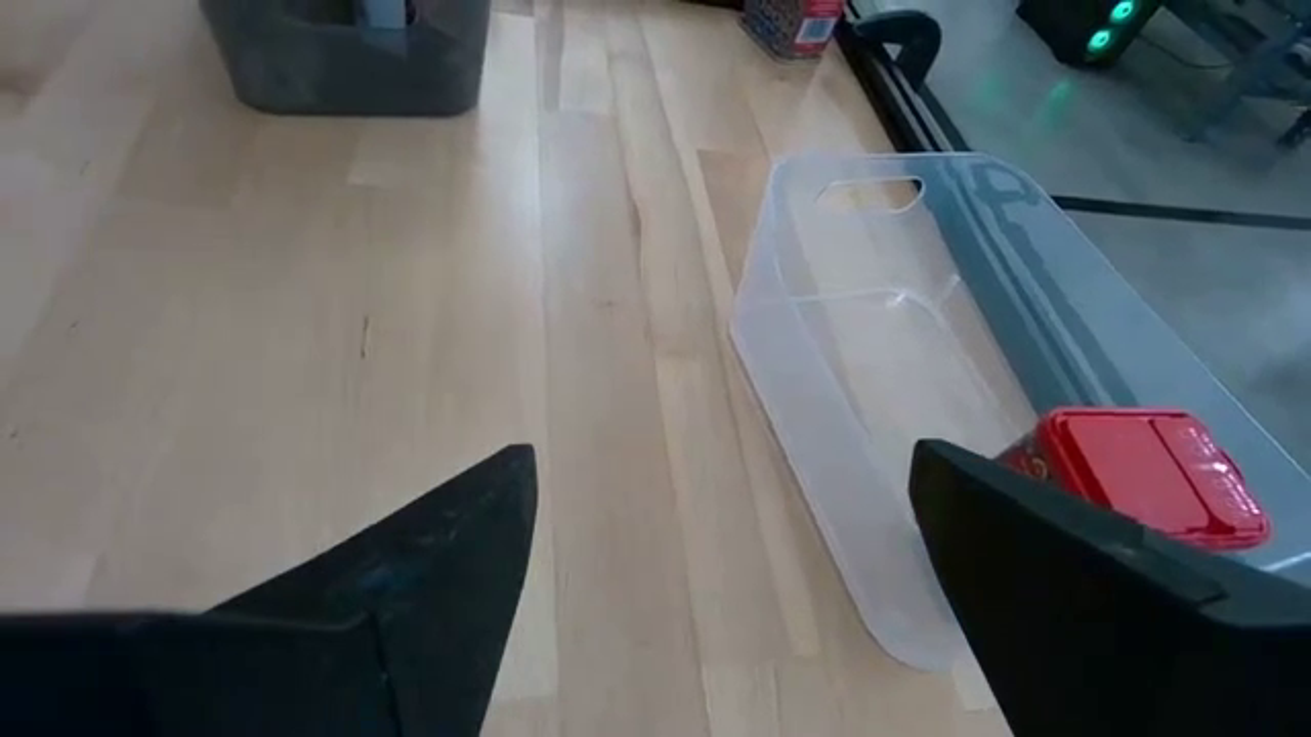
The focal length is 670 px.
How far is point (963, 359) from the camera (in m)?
0.343
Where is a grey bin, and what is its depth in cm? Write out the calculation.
Location: (312, 64)
Opposite edges: (224, 58), (482, 58)
Size in pixels = 482 - 224 = 258 px
True size ≈ 11.7 cm
Distance from the camera = focal length * true size / size in pixels = 670 * 11.7 / 258 = 30.4 cm
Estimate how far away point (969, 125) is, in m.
2.246
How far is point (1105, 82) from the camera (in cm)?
272.3
